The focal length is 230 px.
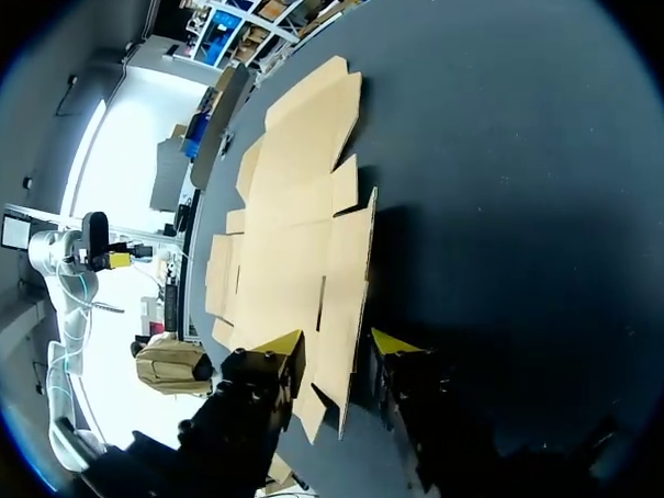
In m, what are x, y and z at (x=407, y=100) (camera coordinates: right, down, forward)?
(0.057, -0.115, 0.145)

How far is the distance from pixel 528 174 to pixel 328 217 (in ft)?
0.46

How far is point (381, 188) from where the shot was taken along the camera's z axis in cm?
15.3

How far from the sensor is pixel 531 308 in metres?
0.07

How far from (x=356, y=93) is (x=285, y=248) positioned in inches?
6.57

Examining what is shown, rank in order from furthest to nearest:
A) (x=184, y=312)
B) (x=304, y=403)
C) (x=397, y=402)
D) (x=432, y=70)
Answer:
(x=184, y=312), (x=304, y=403), (x=432, y=70), (x=397, y=402)

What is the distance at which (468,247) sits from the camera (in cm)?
10.3

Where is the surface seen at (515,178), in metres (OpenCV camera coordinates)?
(0.093, -0.036, 0.086)

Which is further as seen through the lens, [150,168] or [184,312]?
[150,168]

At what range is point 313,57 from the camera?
299 mm

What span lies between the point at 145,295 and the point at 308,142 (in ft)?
11.15

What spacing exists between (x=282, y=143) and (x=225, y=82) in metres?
2.25

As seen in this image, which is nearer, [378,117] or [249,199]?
[378,117]

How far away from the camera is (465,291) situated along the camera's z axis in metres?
0.10

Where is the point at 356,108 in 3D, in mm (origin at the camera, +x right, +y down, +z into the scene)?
(21, -128, 181)

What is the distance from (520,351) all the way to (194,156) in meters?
2.63

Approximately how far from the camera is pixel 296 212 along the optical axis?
216 mm

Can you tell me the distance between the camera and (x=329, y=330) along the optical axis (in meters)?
0.15

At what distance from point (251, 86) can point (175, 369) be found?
2.88 metres

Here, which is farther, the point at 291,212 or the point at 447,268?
the point at 291,212

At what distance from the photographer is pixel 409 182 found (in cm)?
13.6

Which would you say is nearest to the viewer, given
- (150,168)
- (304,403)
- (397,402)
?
(397,402)

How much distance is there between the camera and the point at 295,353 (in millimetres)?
96
